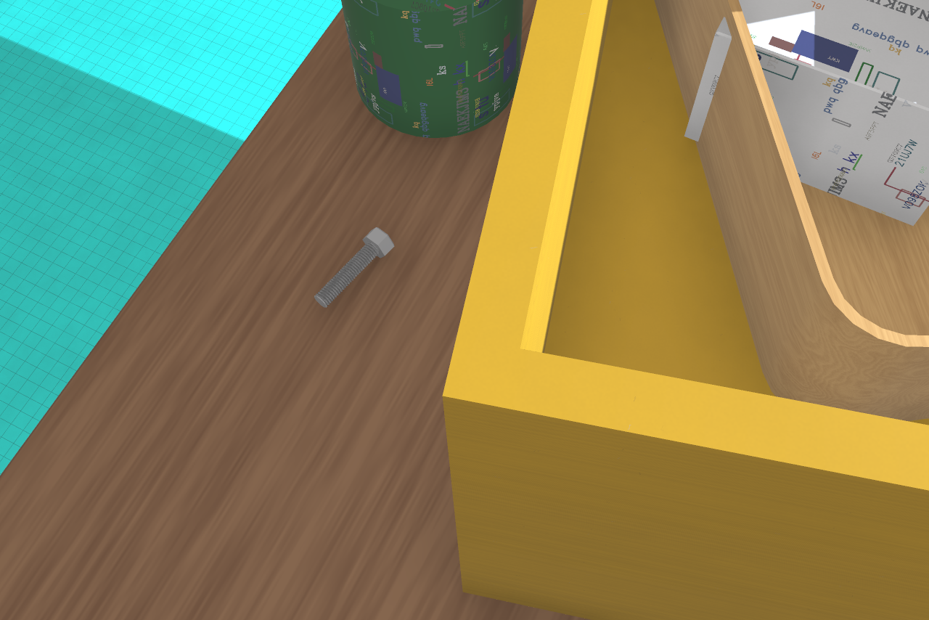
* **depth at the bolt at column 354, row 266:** 463 mm.
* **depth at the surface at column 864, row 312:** 451 mm.
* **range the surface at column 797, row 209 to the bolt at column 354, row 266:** 199 mm.
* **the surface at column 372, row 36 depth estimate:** 445 mm.
